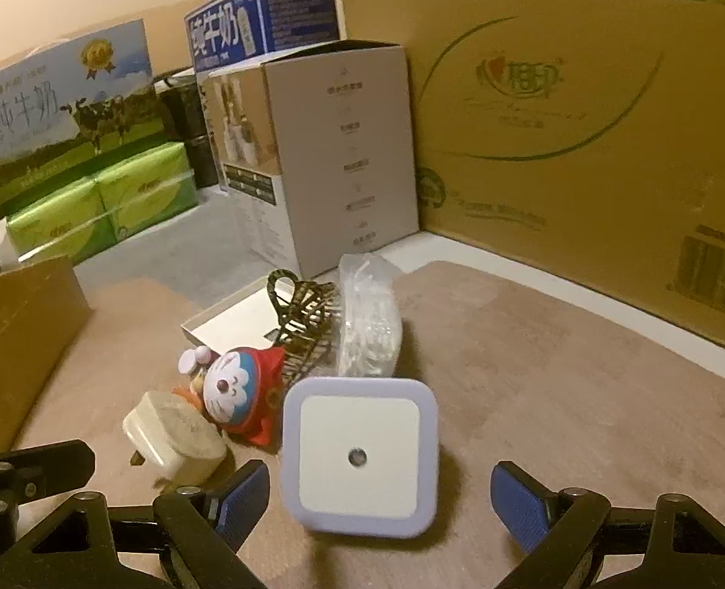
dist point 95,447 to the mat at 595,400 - 30.0 centimeters
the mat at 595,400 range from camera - 22.6 centimeters
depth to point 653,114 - 22.5 centimeters
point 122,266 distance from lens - 47.2 centimeters
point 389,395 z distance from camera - 17.6 centimeters
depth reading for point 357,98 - 33.9 centimeters
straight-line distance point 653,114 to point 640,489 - 21.6 centimeters
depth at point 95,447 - 23.9 centimeters
